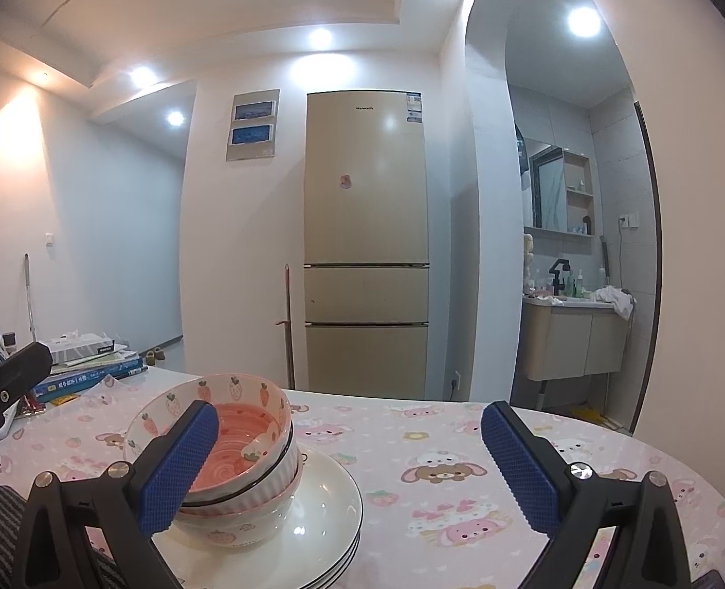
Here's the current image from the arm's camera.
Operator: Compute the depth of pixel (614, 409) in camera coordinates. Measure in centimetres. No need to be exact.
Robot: About 153 centimetres
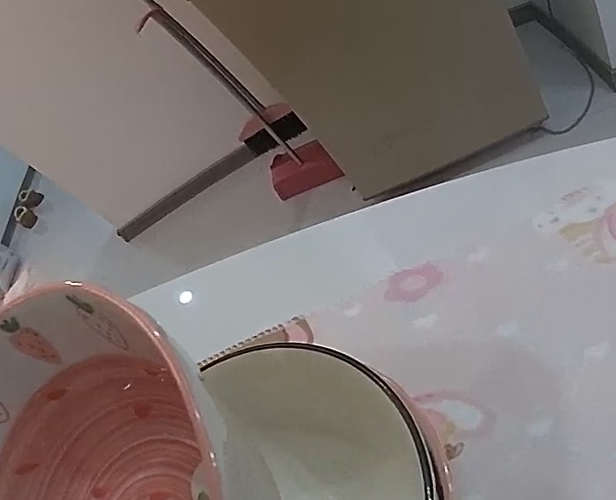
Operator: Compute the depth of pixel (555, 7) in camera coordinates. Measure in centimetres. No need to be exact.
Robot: About 123 centimetres
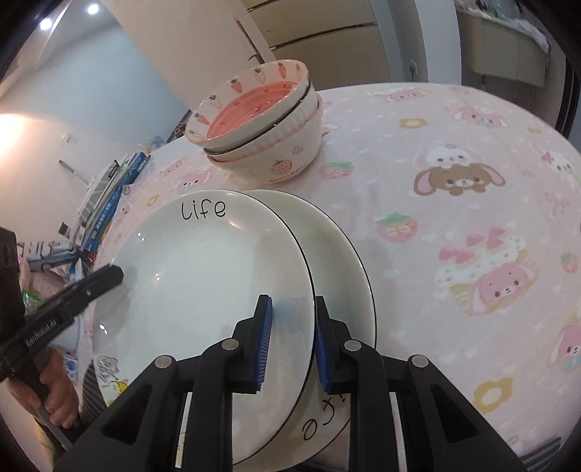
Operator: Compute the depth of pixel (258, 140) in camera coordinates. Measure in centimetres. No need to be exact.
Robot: About 14 centimetres
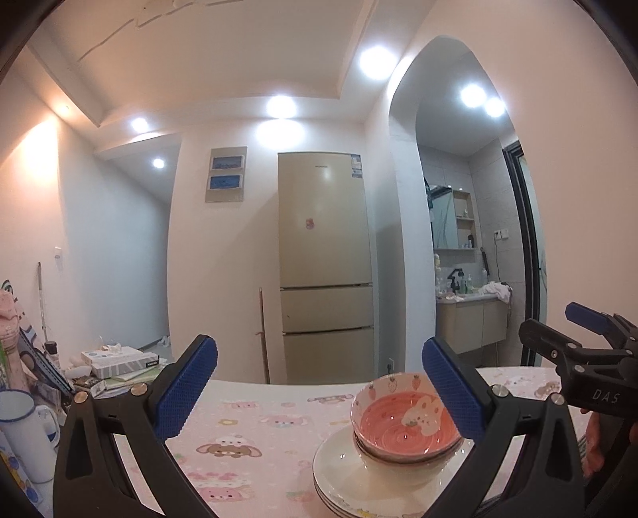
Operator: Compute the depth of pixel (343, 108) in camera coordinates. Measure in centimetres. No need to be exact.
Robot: About 181 centimetres
